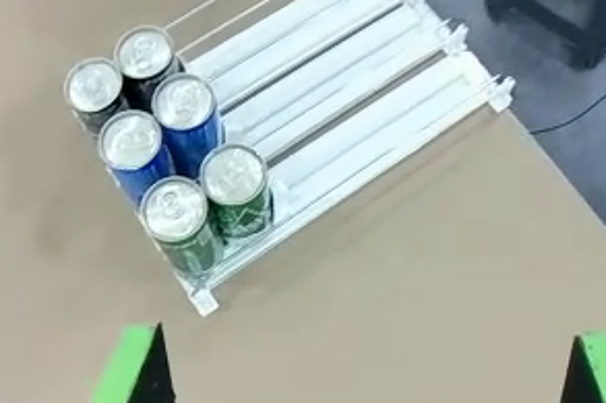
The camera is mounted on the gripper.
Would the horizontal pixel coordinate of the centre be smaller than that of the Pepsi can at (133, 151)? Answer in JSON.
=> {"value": "no"}
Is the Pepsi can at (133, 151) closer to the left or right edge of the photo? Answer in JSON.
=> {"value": "left"}
